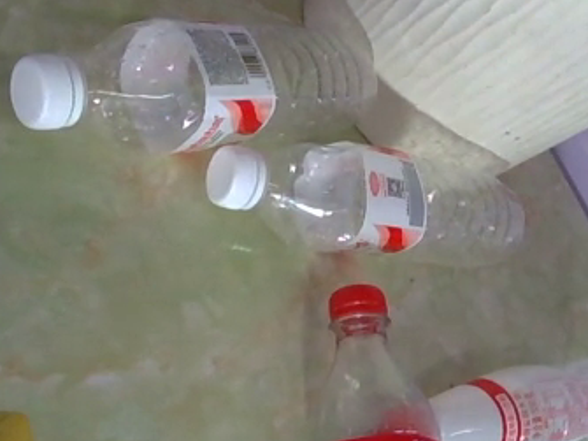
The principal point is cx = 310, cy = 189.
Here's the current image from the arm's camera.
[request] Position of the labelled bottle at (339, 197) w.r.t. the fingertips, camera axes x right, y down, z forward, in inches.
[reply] (0.6, -1.0, 10.7)
